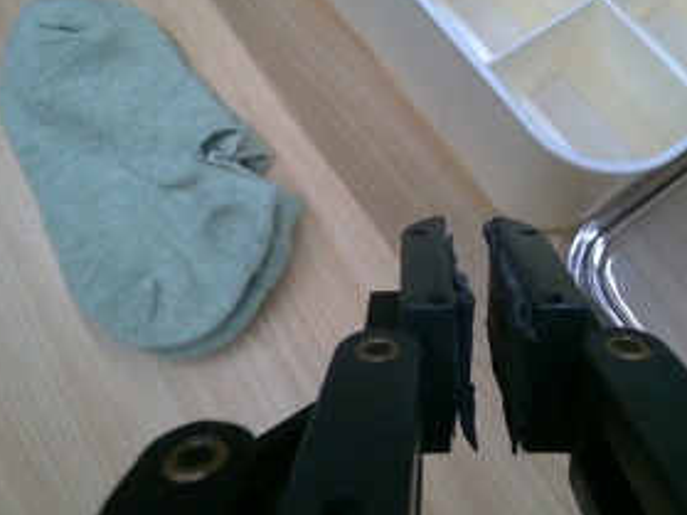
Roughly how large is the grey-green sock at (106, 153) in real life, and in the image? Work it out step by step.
Physical size ≈ 14.1 cm
Endpoints: (8, 44), (252, 315)
Size in the image = √((252 − 8)² + (315 − 44)²) = 365 px
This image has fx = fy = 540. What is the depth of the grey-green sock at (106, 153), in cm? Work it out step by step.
Distance from the camera = focal length × physical size / size in the image = 540 × 14.1 / 365 = 20.9 cm
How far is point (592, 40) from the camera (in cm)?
19.8
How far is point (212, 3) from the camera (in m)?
0.233
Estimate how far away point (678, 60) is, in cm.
23.0
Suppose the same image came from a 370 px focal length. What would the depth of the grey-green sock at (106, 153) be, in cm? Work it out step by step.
Distance from the camera = focal length × physical size / size in the image = 370 × 14.1 / 365 = 14.3 cm
